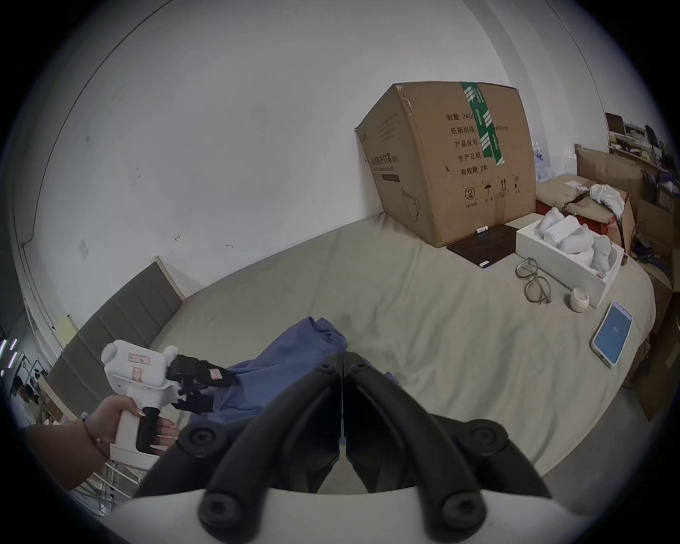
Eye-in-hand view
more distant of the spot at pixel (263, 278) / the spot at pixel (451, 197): spot at pixel (263, 278)
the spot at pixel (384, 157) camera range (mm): 717
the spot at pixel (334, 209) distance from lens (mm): 1093
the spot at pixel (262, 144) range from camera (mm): 884
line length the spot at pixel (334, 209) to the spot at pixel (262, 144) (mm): 546
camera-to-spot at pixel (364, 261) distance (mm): 659
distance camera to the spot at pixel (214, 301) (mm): 876
